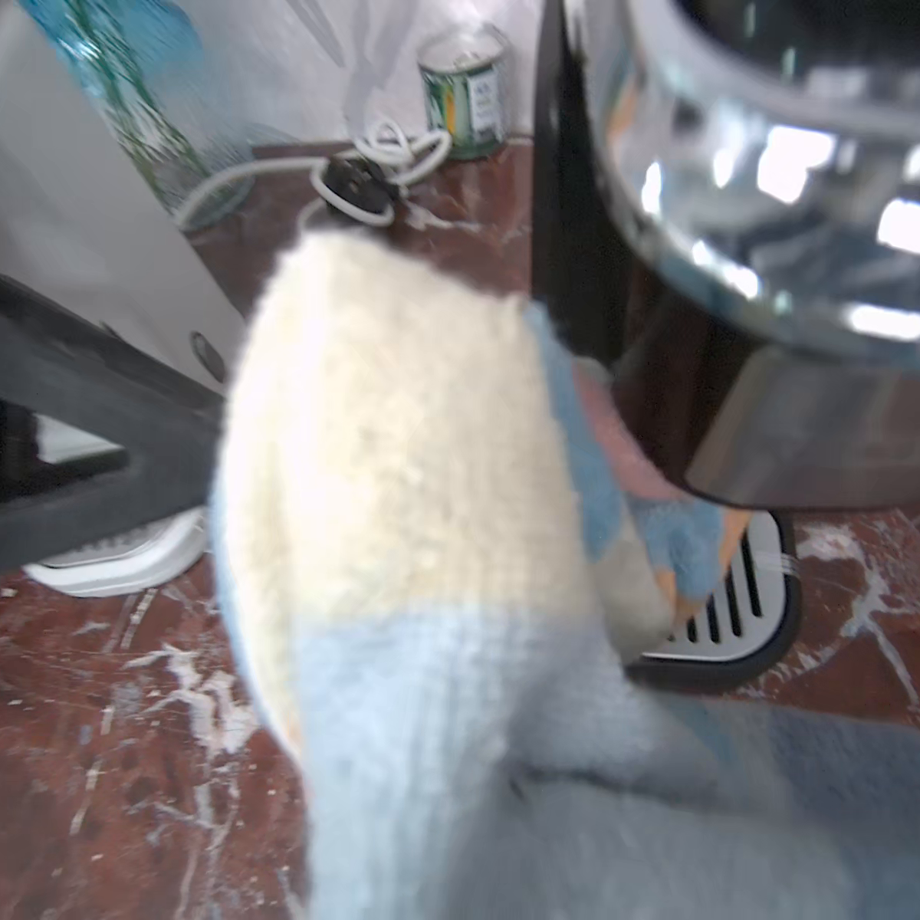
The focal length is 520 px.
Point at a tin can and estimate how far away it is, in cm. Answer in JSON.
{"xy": [460, 59], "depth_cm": 40.5}
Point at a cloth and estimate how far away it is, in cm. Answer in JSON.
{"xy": [439, 579], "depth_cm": 4.6}
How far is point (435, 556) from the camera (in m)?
0.05
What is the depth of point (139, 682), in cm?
27.3
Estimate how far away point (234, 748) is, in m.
0.25
